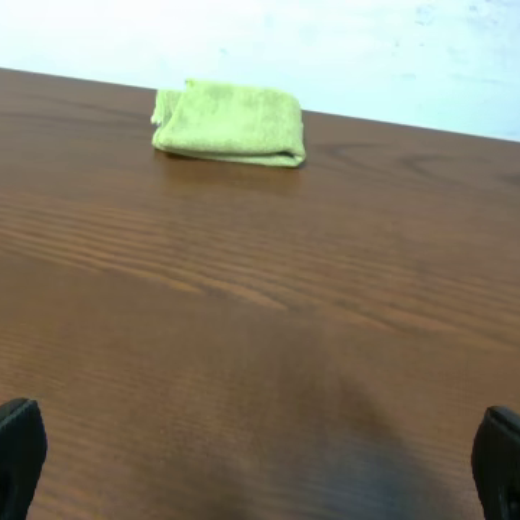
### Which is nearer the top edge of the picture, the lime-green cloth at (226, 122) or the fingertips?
The lime-green cloth at (226, 122).

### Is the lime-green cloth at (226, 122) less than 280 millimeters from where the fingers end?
No.

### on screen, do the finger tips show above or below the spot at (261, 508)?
Above.

